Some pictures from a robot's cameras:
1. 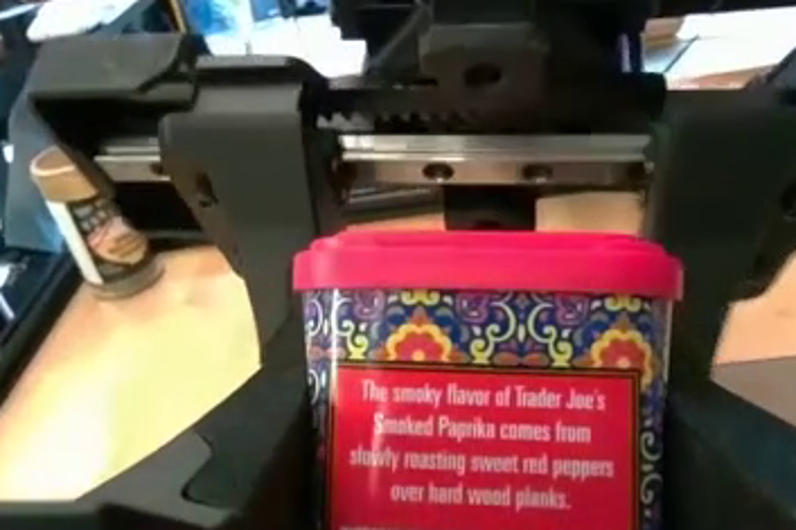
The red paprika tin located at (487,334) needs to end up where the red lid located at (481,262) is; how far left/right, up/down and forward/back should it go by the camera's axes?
left 0.0 inches; up 0.3 inches; back 0.0 inches

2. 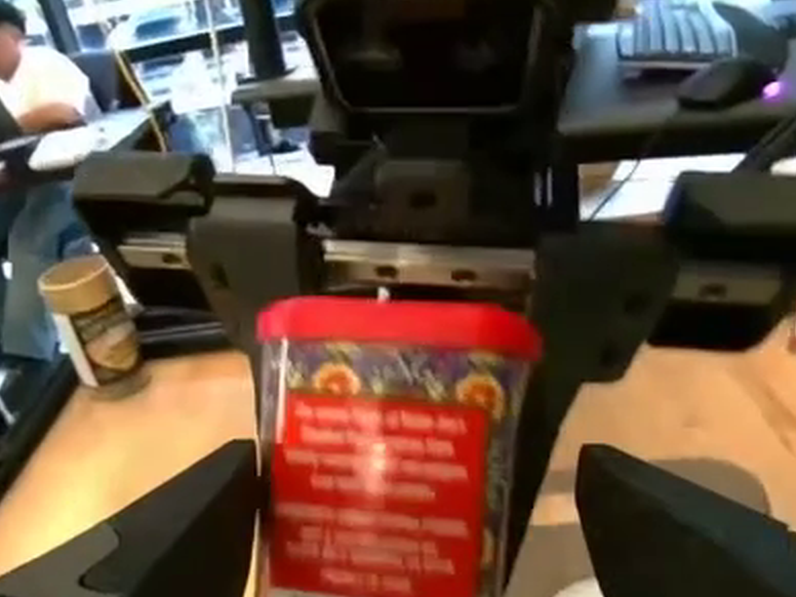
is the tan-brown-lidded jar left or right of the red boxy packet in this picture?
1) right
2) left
2

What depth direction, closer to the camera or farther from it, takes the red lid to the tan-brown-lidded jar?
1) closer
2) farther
2

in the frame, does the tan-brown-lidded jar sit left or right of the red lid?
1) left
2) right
1

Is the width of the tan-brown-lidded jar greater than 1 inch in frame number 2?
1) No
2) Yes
2

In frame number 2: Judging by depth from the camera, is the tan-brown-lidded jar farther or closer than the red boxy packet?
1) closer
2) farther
2

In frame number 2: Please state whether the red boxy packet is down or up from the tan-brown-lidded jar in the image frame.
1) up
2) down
2

